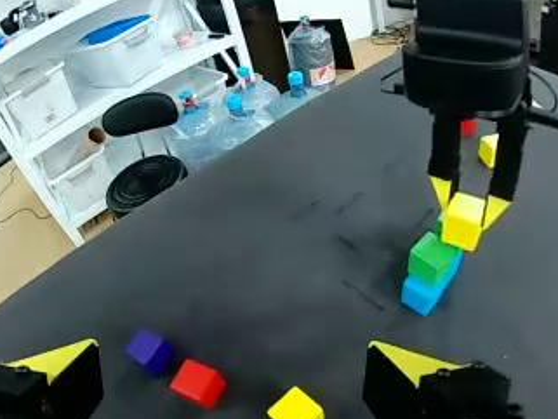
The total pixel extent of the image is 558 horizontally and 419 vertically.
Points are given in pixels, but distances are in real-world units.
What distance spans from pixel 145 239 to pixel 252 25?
1.656 m

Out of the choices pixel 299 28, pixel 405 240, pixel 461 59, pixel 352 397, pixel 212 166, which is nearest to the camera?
pixel 461 59

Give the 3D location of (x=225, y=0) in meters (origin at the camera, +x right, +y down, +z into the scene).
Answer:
(-0.216, -0.940, 1.446)

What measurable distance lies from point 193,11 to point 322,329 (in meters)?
1.941

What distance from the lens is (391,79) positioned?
2.078 feet

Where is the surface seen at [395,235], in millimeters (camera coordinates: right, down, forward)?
(126, 28, 381)

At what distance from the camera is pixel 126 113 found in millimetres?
1201

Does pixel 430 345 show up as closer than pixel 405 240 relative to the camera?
Yes

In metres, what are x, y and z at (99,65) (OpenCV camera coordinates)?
(-0.730, -0.611, 1.311)

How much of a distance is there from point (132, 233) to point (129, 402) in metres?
0.231

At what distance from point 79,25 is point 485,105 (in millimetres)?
1864

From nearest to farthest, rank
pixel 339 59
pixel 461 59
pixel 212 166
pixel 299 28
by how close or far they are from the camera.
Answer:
pixel 461 59, pixel 212 166, pixel 299 28, pixel 339 59

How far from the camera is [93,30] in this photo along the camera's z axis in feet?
4.877

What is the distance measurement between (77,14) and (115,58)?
250 millimetres

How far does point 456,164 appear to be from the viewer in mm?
266

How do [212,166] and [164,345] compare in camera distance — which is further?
[212,166]

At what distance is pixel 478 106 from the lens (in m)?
0.164

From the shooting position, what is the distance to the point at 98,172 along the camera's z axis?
4.763ft

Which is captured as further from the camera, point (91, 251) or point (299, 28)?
point (299, 28)

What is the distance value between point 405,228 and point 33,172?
144.9 cm

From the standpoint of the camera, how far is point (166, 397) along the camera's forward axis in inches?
11.36

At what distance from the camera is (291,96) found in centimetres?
142.8

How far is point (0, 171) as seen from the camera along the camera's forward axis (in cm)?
247.4
